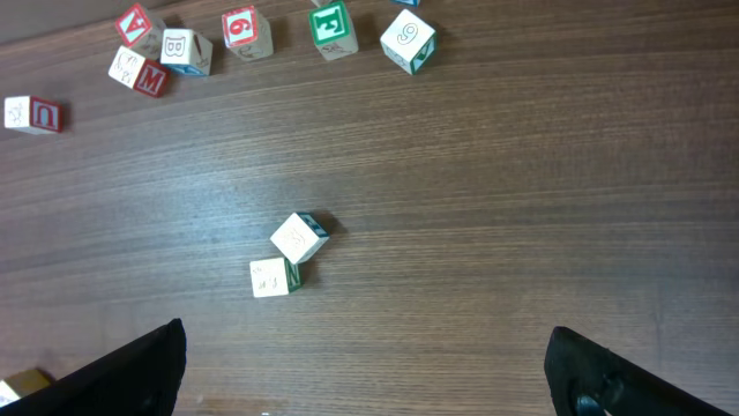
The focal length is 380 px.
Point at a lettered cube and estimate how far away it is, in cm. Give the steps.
Pixel: (331, 27)
Opposite edges: (313, 36), (352, 25)
Size in the image = √((352 − 313)² + (36 − 25)²) = 41 px
True size ≈ 3.2 cm
Distance from the camera = focal length × true size / size in the image = 380 × 3.2 / 41 = 29.7 cm
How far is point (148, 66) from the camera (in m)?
0.330
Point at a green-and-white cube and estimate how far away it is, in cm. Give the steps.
Pixel: (275, 275)
Opposite edges: (252, 280), (298, 273)
Size in the image = √((298 − 252)² + (280 − 273)²) = 47 px
True size ≈ 3.6 cm
Distance from the camera = focal length × true size / size in the image = 380 × 3.6 / 47 = 29.1 cm
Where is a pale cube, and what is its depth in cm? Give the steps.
Pixel: (31, 113)
Opposite edges: (33, 96), (33, 133)
Size in the image = 133 − 96 = 37 px
True size ≈ 3.5 cm
Distance from the camera = focal length × true size / size in the image = 380 × 3.5 / 37 = 35.9 cm
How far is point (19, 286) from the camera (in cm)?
38.5
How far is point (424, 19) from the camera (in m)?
0.309
